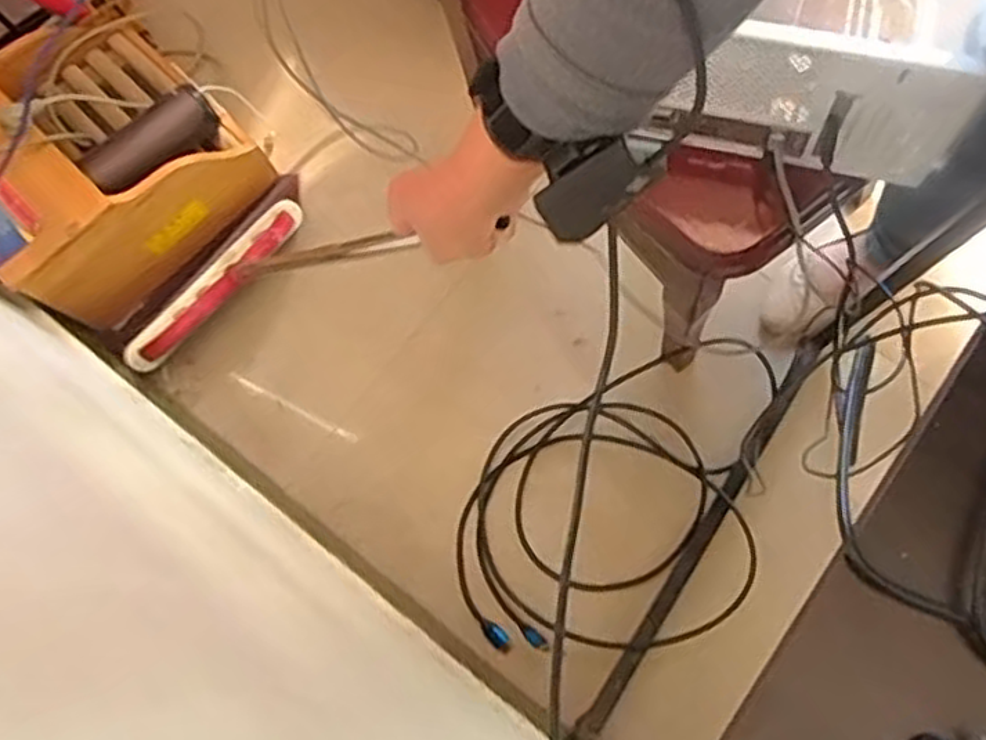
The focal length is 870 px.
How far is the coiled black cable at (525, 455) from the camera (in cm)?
102.9
